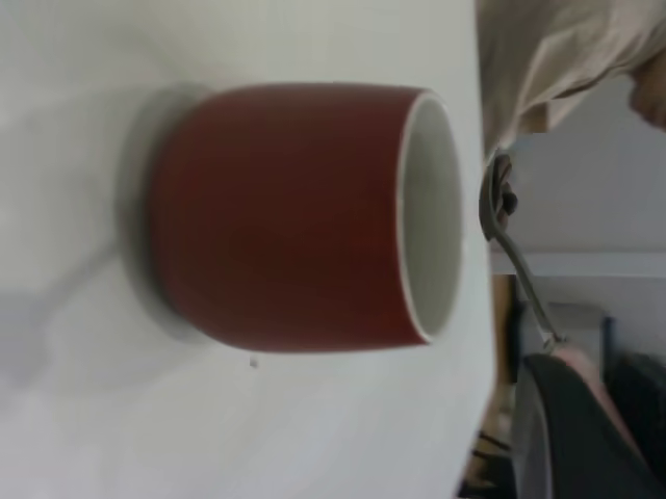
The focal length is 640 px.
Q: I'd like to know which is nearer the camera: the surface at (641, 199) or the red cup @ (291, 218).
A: red cup @ (291, 218)
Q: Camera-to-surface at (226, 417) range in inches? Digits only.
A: 10.5
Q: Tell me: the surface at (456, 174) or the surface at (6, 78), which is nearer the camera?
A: surface at (6, 78)
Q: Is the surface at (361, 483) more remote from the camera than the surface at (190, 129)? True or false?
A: true
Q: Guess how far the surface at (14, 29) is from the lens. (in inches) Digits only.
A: 6.8
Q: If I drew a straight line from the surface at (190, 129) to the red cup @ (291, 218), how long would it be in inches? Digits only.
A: 2.0
